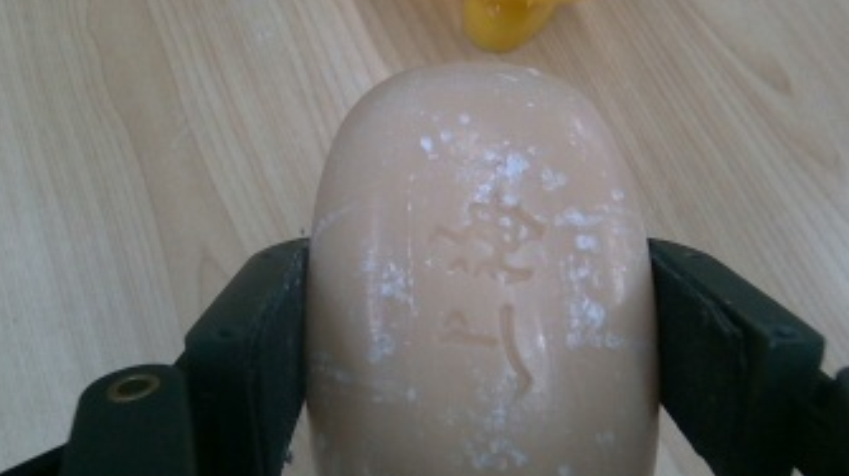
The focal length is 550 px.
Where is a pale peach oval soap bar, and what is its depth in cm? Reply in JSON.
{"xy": [482, 345], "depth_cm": 7.3}
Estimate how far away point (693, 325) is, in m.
0.08
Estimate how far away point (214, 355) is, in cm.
6.7
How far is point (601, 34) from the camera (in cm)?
21.0
